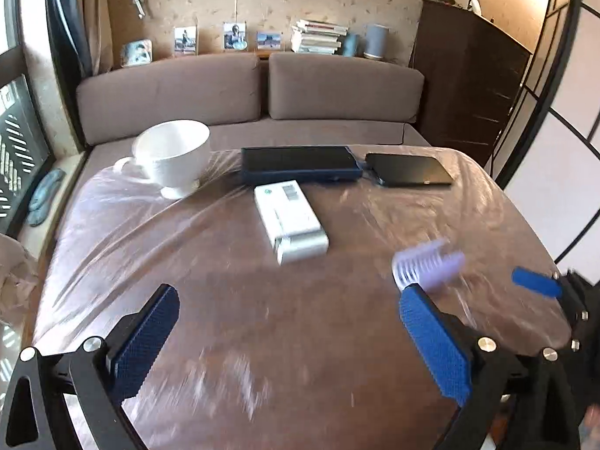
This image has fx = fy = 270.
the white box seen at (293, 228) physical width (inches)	2.0
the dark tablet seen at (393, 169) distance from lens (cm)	34.7
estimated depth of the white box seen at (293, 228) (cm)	24.4
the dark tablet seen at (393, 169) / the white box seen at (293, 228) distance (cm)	19.0
